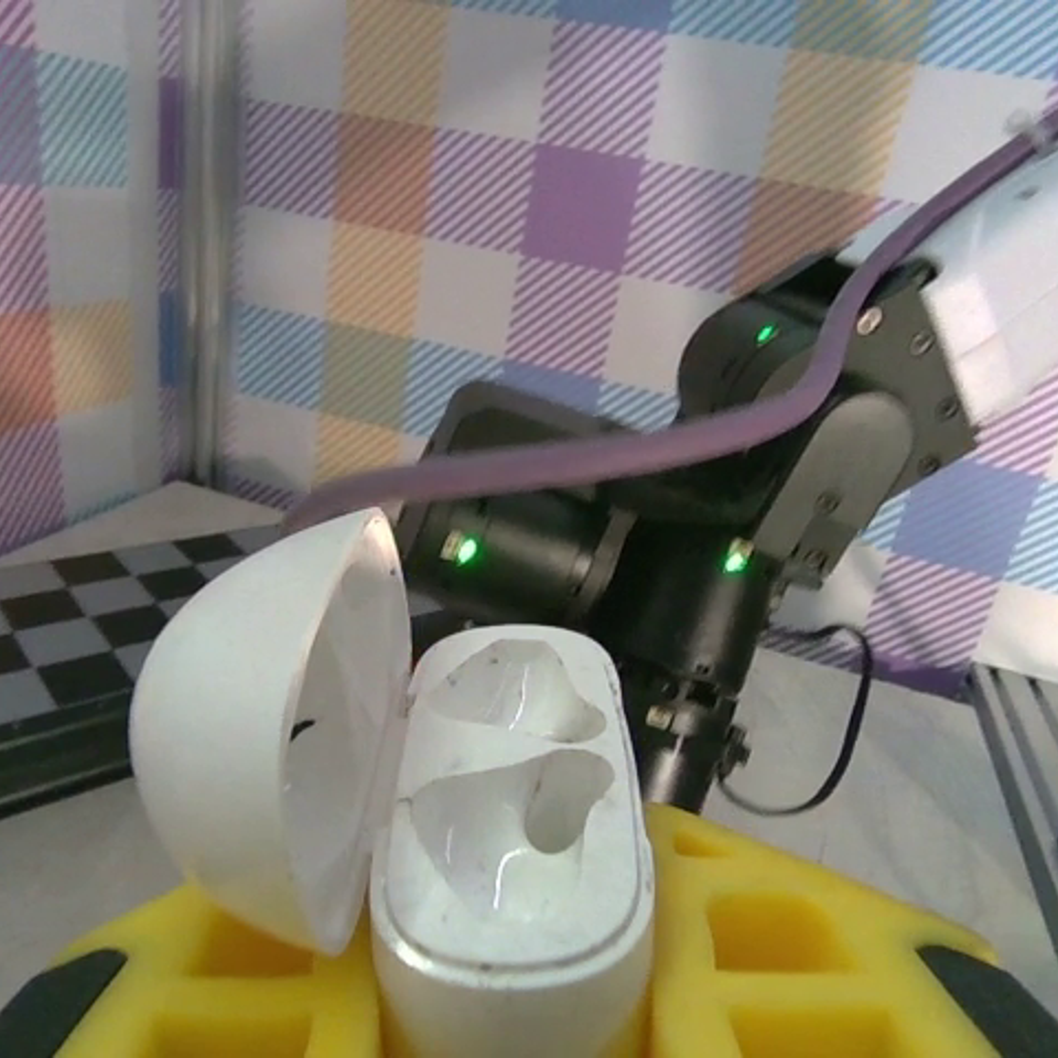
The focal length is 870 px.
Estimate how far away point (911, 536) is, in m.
0.70
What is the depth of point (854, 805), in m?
0.51
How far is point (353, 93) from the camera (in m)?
0.72
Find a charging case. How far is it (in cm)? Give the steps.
Pixel: (519, 871)
Edges: (186, 607), (652, 959)
Size in pixels = √((652 - 186)² + (959 - 607)²) = 584 px
Physical size ≈ 4.0 cm
Distance from the camera = focal length · physical size / size in pixels = 870 · 4.0 / 584 = 6.0 cm
